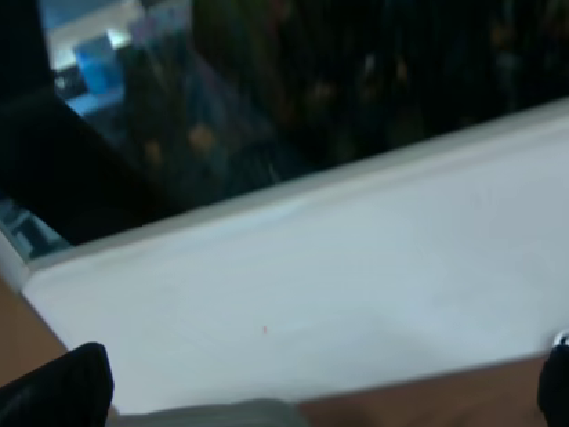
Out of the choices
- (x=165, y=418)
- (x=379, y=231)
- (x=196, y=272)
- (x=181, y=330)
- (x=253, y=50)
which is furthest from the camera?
(x=181, y=330)

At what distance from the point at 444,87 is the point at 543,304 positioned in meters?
0.350

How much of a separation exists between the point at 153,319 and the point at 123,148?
0.281m

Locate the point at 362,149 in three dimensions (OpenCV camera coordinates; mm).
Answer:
(107, -86, 604)

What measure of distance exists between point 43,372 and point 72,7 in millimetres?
601

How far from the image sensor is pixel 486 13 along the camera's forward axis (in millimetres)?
502

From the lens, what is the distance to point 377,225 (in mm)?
606

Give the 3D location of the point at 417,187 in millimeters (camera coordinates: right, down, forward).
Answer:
(174, -34, 572)

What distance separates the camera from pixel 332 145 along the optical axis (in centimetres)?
60.7

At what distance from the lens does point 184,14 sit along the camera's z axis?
21.79 inches

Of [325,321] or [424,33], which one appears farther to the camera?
[325,321]

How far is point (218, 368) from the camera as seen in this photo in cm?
77.8

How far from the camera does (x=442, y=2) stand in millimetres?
504

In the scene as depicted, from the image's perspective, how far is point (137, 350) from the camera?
0.785 metres

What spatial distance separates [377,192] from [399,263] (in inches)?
4.52

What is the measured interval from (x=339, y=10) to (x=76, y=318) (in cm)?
63.0

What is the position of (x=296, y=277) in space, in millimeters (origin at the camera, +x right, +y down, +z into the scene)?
(19, 94, 666)

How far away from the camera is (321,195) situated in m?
0.606

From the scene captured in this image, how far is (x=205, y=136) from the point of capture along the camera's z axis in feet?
2.057

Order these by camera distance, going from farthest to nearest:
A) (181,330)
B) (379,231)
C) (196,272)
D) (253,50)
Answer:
(181,330) → (196,272) → (379,231) → (253,50)

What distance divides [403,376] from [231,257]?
34.8 centimetres

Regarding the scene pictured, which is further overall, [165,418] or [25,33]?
[25,33]

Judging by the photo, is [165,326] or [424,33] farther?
[165,326]
